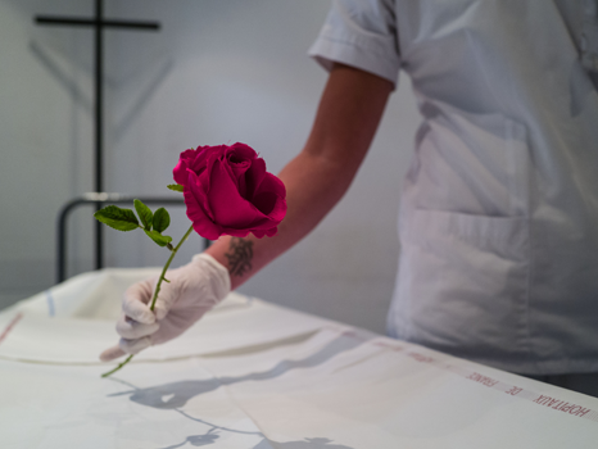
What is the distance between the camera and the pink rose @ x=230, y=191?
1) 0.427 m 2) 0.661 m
1) 0.427 m
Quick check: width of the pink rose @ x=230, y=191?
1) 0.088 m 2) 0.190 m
1) 0.088 m
